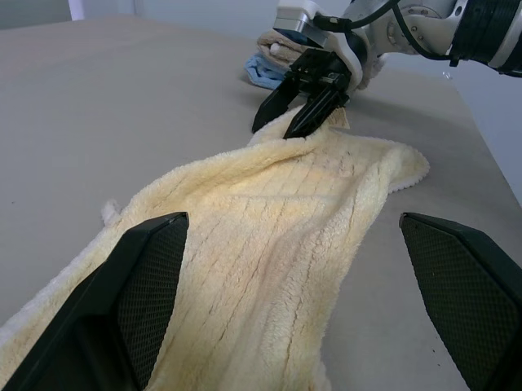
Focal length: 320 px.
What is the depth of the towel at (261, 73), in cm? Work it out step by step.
Actual span ≈ 3.5 cm
Endpoints: (255, 85), (269, 62)
Span in the image = √((269 − 255)² + (85 − 62)²) = 27 px
Depth = focal length × actual span / span in the image = 320 × 3.5 / 27 = 41.5 cm
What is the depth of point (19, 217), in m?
0.195
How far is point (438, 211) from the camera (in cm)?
25.4
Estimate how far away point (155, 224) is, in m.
0.085
